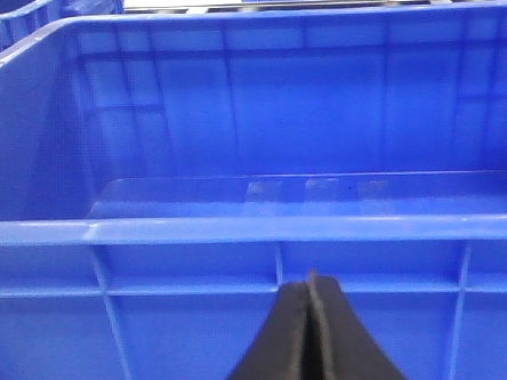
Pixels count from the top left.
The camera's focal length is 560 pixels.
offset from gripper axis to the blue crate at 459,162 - right: 148 millimeters, down: 111 millimeters
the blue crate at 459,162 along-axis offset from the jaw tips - 408 millimeters
